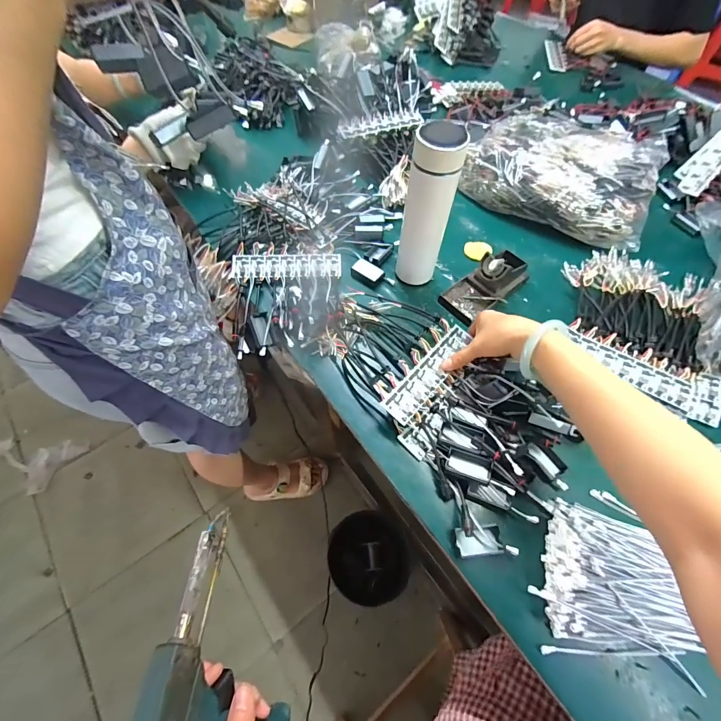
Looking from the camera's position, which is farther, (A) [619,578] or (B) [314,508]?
(B) [314,508]

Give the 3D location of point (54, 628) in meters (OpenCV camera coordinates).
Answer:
(-0.794, 0.694, 0.919)

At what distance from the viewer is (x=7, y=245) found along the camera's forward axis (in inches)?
9.01

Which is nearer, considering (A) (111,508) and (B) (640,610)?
(B) (640,610)

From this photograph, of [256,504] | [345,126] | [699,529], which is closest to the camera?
[699,529]

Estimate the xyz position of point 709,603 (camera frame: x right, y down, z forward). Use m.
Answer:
(0.217, 0.151, 0.221)

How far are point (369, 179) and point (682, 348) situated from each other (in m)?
0.578

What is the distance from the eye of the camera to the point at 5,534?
1.028 meters

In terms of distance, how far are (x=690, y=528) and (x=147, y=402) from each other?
54.7 cm

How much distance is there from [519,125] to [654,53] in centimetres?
70.0

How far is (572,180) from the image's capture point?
597 millimetres

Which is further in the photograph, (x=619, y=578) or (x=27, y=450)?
(x=27, y=450)

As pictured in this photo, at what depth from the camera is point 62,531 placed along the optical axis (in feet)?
3.443

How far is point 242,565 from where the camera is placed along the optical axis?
3.276ft

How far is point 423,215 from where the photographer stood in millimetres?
493

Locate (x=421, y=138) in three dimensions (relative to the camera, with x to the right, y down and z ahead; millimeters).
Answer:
(71, -256, 409)

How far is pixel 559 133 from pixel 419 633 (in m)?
1.185

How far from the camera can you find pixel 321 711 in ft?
2.794

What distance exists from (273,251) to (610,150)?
63.1cm

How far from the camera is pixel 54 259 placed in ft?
1.019

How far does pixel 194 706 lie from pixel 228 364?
1.329 ft

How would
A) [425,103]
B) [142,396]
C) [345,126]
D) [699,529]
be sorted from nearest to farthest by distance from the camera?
1. [699,529]
2. [142,396]
3. [345,126]
4. [425,103]

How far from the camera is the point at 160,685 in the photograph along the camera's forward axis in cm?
25.3
